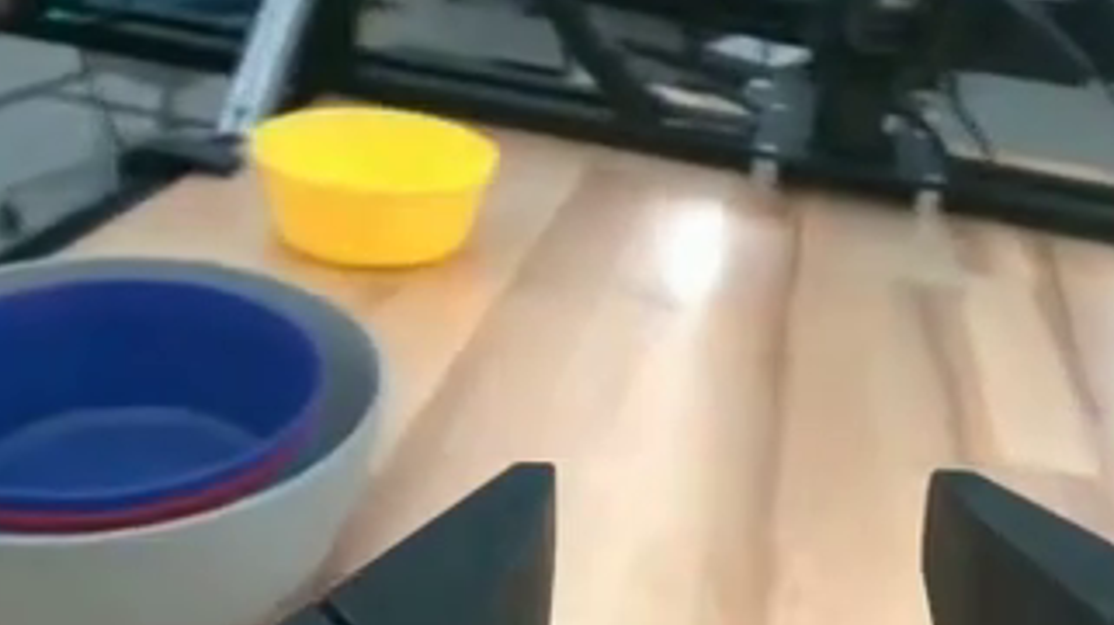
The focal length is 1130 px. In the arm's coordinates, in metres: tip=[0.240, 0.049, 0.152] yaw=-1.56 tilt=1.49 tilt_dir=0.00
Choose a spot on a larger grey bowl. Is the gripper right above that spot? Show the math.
Larger grey bowl: pixel (105, 602)
Where the gripper would land: below the image
Gap right in the image ≈ -0.133 m
Gap up in the image ≈ 0.136 m
Image right, in the arm's axes = (cos(yaw), sin(yaw)) = (cos(-1.56), sin(-1.56)) = (0.011, -1.000)
Image up, in the arm's axes = (-sin(yaw), cos(yaw)) = (1.000, 0.011)
Move = gap right × image right + gap up × image up = -0.133 × (0.011, -1.000) + 0.136 × (1.000, 0.011) = (0.135, 0.134) m
Target = tip + move = (0.240, 0.049) + (0.135, 0.134) = (0.375, 0.183) m
Length of the move = √(0.135² + 0.134²) = 0.190 m
Lined up (within 0.02 m)? 0.190 ≥ 0.02, so no
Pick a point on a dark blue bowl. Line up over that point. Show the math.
Dark blue bowl: pixel (91, 397)
Where the gripper would land: below the image
Gap right in the image ≈ -0.182 m
Gap up in the image ≈ 0.240 m
Image right, in the arm's axes = (cos(yaw), sin(yaw)) = (cos(-1.56), sin(-1.56)) = (0.011, -1.000)
Image up, in the arm's axes = (-sin(yaw), cos(yaw)) = (1.000, 0.011)
Move = gap right × image right + gap up × image up = -0.182 × (0.011, -1.000) + 0.240 × (1.000, 0.011) = (0.238, 0.185) m
Target = tip + move = (0.240, 0.049) + (0.238, 0.185) = (0.478, 0.234) m
Length of the move = √(0.238² + 0.185²) = 0.301 m
Lined up to begin with (within 0.02 m)? 0.301 ≥ 0.02, so no
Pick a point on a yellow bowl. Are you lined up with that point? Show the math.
Yellow bowl: pixel (407, 203)
Where the gripper would land: below the image
Gap right in the image ≈ -0.112 m
Gap up in the image ≈ 0.413 m
Image right, in the arm's axes = (cos(yaw), sin(yaw)) = (cos(-1.56), sin(-1.56)) = (0.011, -1.000)
Image up, in the arm's axes = (-sin(yaw), cos(yaw)) = (1.000, 0.011)
Move = gap right × image right + gap up × image up = -0.112 × (0.011, -1.000) + 0.413 × (1.000, 0.011) = (0.412, 0.117) m
Target = tip + move = (0.240, 0.049) + (0.412, 0.117) = (0.652, 0.166) m
Length of the move = √(0.412² + 0.117²) = 0.428 m
Lined up (within 0.02 m)? 0.428 ≥ 0.02, so no
